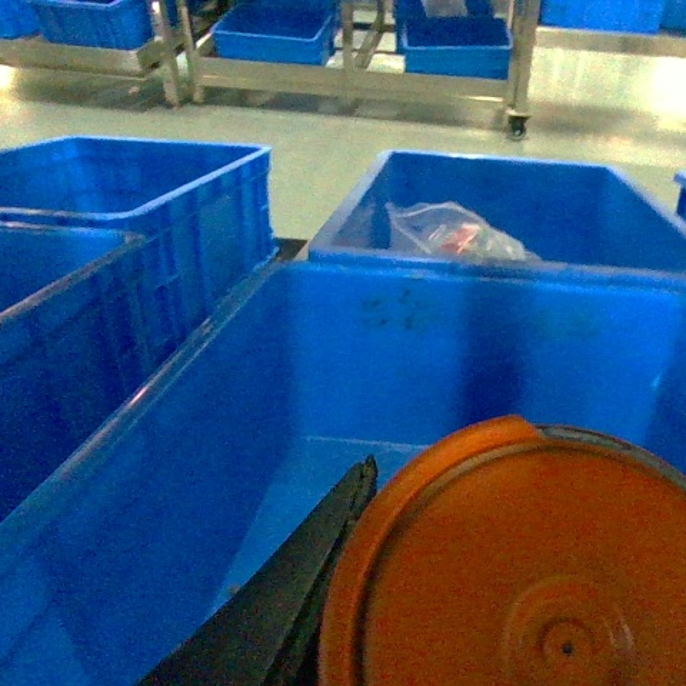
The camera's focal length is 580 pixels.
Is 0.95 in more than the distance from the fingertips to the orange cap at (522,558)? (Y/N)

N

